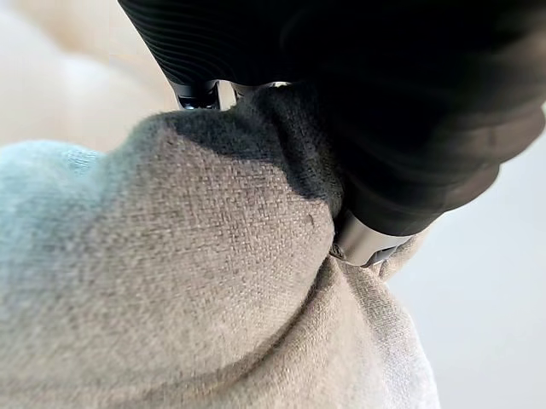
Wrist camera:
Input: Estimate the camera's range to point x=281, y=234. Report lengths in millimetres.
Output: 63 mm
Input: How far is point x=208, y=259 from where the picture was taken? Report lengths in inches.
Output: 2.5 in
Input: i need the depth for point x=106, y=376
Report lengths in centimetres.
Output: 6.0 cm
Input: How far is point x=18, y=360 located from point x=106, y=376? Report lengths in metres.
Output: 0.017 m
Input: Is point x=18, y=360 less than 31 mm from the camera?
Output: no
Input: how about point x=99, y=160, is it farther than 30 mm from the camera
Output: yes
